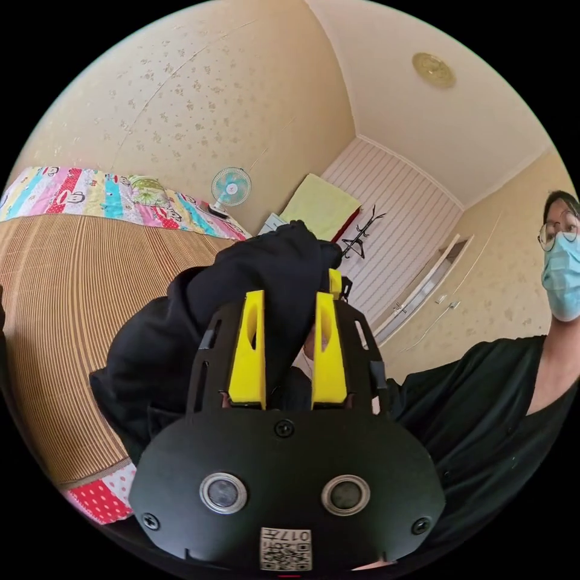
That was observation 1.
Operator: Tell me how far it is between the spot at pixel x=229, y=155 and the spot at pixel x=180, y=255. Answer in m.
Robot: ~1.60 m
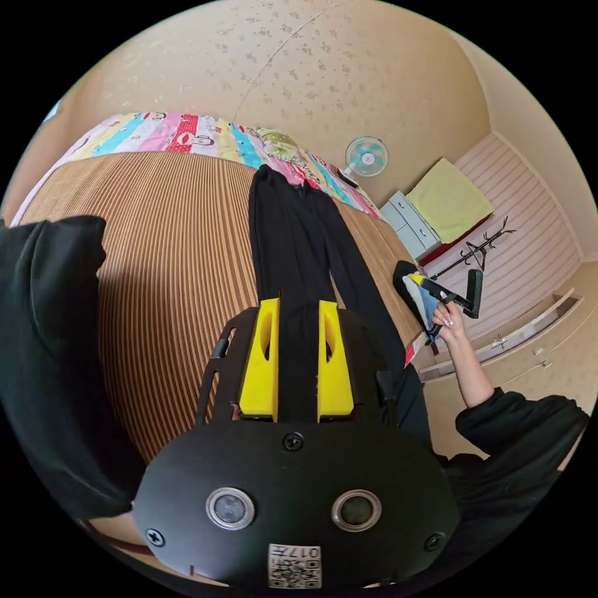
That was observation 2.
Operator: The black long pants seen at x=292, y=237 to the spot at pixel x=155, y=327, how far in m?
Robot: ~0.48 m
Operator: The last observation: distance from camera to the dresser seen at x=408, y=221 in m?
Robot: ~2.13 m
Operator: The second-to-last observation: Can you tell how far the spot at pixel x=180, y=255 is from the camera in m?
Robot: ~0.79 m
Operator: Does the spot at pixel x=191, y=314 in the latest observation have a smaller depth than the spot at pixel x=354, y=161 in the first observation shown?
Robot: yes
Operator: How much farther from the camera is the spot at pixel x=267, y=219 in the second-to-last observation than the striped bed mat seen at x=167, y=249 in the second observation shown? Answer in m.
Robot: 2.49 m
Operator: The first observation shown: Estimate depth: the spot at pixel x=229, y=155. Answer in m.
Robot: ~1.50 m
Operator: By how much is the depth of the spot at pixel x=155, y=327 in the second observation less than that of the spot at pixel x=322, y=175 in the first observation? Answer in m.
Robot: 2.51 m
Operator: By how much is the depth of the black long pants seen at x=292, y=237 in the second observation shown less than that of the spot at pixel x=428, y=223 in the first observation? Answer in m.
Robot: 1.69 m
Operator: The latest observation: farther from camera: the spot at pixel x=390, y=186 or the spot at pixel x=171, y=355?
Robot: the spot at pixel x=390, y=186
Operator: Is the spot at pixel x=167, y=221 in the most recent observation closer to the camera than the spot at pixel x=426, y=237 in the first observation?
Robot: yes
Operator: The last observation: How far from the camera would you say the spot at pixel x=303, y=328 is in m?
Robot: ~0.43 m
